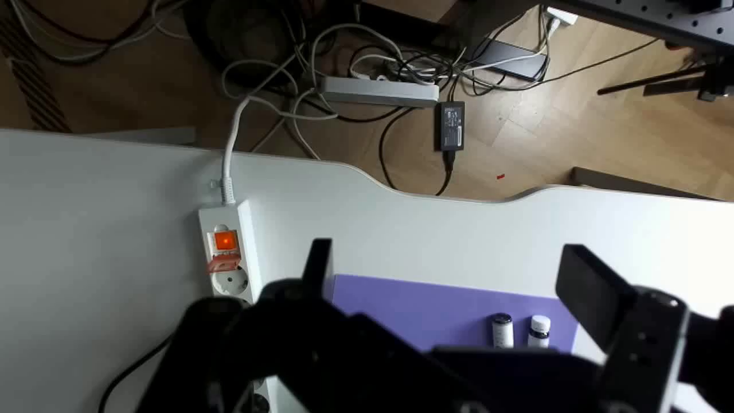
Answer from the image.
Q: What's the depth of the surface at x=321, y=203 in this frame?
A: around 0.503 m
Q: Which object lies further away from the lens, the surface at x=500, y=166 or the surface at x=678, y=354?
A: the surface at x=500, y=166
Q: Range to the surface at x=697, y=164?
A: around 1.290 m
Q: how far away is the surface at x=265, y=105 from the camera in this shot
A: around 1.189 m
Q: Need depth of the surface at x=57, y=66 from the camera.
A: around 1.128 m
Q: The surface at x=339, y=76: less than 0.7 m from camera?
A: no
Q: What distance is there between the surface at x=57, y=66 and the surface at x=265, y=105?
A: around 0.554 m
